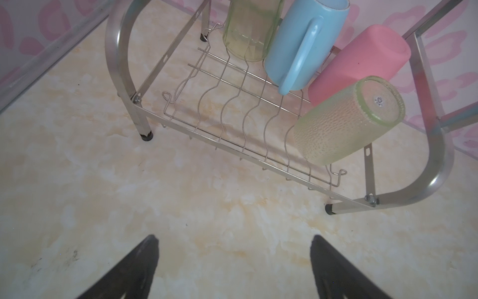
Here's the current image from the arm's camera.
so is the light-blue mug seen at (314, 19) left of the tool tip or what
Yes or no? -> No
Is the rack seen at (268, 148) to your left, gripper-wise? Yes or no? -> No
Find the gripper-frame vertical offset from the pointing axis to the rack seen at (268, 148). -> Down by 4.0 cm
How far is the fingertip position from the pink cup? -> 24.7 cm
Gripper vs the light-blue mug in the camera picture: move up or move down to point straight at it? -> Up
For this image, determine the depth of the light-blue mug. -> 19.1 cm
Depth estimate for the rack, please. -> 28.7 cm
